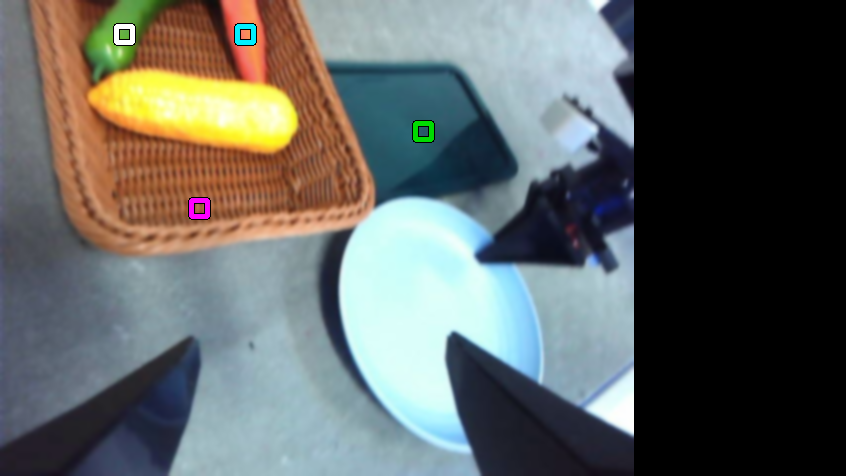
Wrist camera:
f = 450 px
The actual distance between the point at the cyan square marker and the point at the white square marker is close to 0.094 m.
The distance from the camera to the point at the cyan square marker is 0.368 m.
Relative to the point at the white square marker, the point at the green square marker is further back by 0.166 m.
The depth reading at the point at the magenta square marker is 0.317 m.
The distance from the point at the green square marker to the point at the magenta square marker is 0.272 m.
